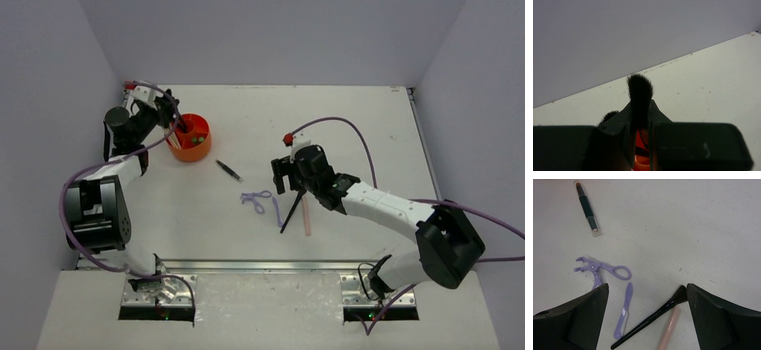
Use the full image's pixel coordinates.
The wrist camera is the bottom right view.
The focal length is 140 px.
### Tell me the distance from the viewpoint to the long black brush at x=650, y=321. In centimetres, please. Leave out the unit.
24.9

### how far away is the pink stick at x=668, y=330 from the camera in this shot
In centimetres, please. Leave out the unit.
24.8

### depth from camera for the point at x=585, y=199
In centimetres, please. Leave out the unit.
27.9

